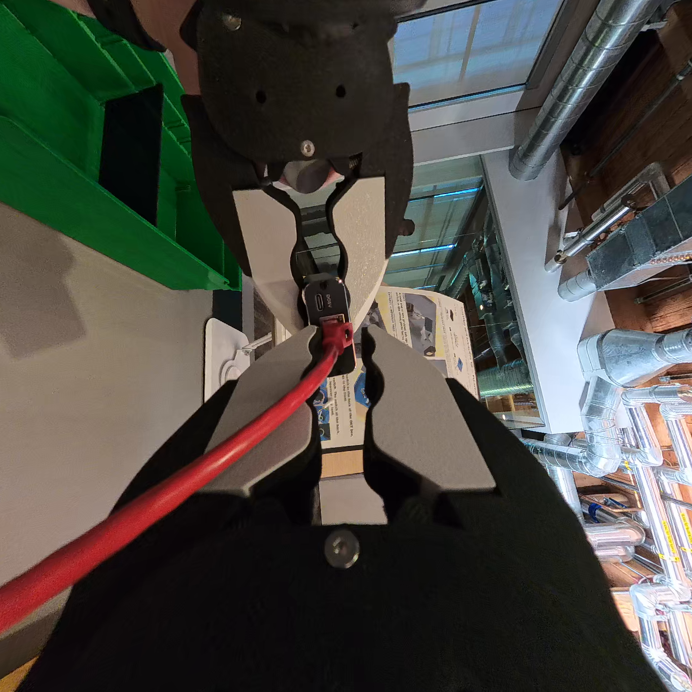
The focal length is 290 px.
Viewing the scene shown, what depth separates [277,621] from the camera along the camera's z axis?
0.042m

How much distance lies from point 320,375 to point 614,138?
4.122 m

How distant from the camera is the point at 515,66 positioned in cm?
270.1

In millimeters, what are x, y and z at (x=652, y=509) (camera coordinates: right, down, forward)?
(2238, 1192, 2118)

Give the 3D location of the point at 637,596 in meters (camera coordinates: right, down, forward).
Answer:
(2.025, 1.744, 2.020)

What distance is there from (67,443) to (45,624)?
142mm

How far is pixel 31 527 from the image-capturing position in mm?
236

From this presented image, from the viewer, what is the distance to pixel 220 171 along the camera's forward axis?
122 millimetres

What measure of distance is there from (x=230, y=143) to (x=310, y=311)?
76mm

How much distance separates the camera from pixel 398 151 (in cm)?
13.0

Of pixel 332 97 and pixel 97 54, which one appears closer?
pixel 332 97

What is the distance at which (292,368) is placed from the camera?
10.0 cm

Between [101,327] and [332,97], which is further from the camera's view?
[101,327]

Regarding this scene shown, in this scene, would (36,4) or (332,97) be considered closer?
(332,97)

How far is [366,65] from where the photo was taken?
10.8cm

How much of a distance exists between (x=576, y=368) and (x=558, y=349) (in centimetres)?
21.6

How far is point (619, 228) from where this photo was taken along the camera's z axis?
2020 mm
